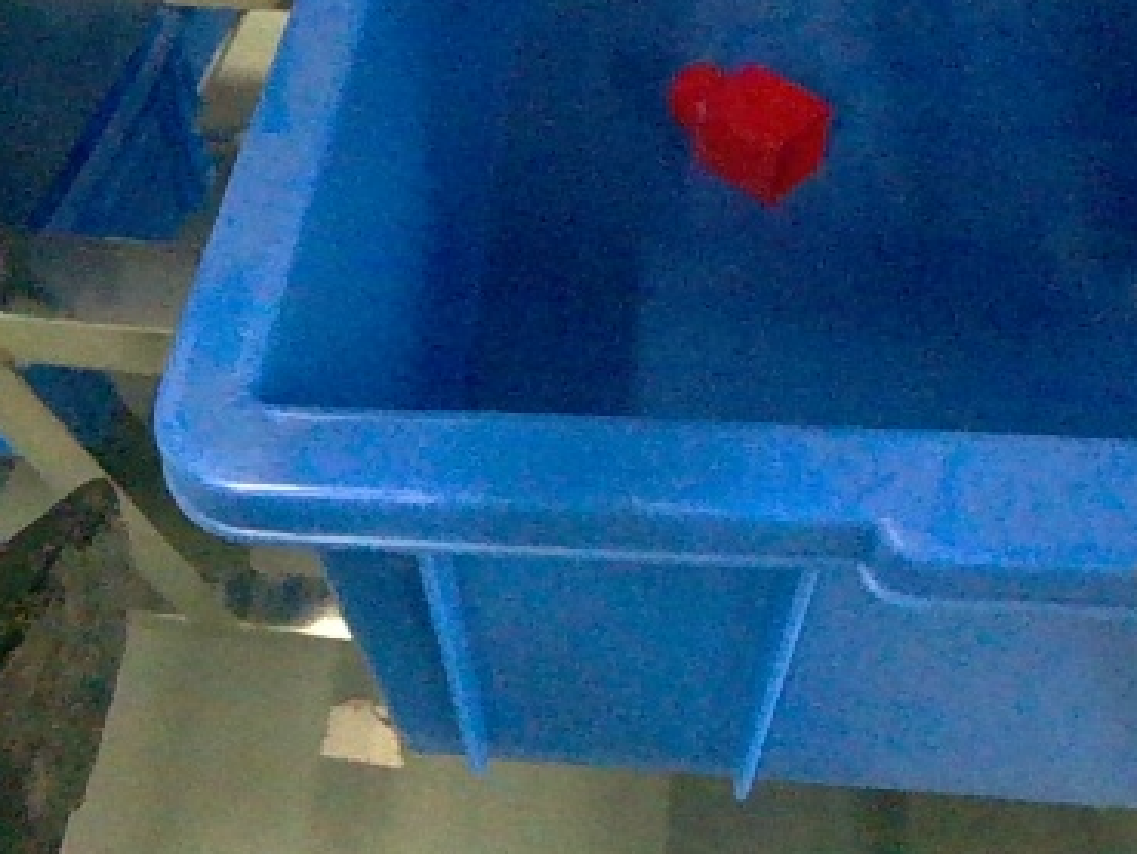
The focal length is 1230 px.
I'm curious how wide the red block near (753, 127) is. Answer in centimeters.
4.5 cm
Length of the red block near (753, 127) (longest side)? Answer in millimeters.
64 mm
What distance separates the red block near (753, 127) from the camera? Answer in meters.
0.450 m
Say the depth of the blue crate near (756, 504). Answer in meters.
0.186 m
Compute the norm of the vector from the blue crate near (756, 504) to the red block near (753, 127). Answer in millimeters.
281 mm
